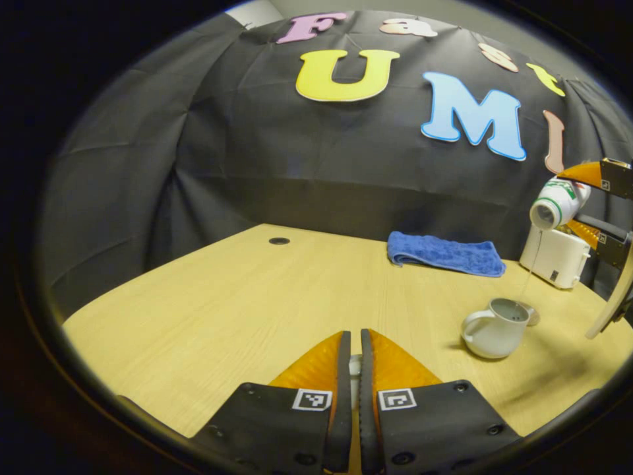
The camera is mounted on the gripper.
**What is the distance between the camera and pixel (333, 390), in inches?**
2.4

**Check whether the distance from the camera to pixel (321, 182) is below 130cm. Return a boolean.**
True

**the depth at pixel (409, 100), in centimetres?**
47.7

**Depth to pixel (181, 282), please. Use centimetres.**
31.5

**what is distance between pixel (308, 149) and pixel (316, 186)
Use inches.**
5.4

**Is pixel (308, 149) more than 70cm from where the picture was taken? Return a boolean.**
False

